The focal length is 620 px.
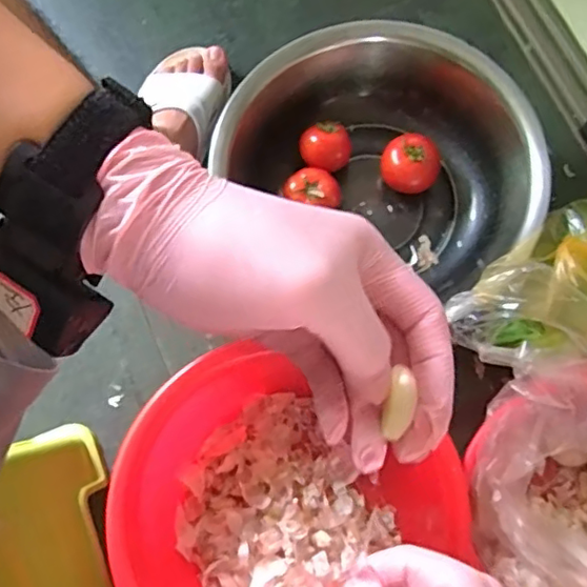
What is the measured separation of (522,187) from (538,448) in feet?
0.959

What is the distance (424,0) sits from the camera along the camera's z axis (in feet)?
2.892

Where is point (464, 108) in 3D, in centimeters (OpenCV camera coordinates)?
(20.5, -22.2, 74.6)

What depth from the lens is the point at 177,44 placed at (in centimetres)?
87.3

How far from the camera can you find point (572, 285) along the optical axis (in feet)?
1.926

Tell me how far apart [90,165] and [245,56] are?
0.715m

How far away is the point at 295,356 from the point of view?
0.285m

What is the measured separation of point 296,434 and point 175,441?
14.1cm

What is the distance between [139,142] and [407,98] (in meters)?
0.631

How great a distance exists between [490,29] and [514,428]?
56.4 cm

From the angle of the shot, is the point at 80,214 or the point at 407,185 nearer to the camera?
the point at 80,214

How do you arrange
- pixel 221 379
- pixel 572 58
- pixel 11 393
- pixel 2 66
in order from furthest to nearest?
pixel 572 58, pixel 221 379, pixel 11 393, pixel 2 66

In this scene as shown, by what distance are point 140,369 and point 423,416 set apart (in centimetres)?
57.2

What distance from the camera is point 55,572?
0.563 metres

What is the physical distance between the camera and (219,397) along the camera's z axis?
68.5 centimetres

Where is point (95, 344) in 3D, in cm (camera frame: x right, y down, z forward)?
(-25.4, 6.6, 79.5)

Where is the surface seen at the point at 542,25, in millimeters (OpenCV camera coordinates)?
(355, -382, 888)

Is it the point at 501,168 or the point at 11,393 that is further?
the point at 501,168

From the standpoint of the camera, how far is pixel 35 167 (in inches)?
8.75

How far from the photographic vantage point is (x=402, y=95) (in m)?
0.791

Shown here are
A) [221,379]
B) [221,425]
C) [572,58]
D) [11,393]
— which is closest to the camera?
[11,393]

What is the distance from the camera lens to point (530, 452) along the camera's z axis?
1.990 ft

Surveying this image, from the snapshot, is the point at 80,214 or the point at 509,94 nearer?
the point at 80,214
